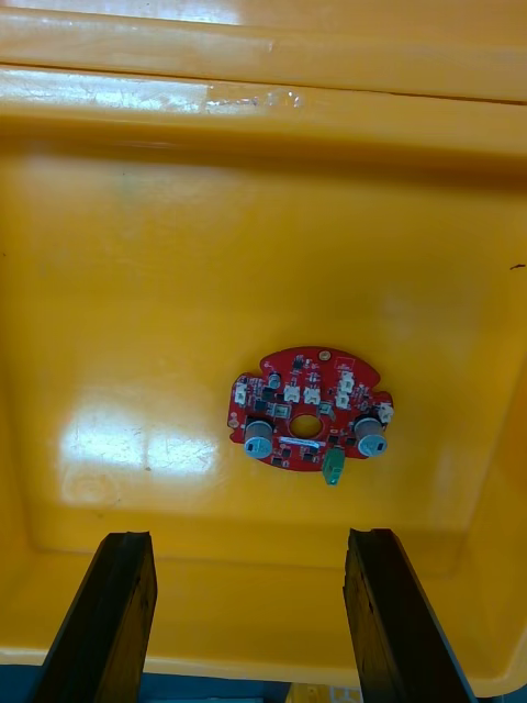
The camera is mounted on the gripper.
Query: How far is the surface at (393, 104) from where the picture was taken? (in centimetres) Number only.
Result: 14.3
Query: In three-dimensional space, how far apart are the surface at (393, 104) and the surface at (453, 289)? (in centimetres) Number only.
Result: 11.5
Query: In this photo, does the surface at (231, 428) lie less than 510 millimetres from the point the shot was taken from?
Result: yep
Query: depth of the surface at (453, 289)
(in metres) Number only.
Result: 0.226
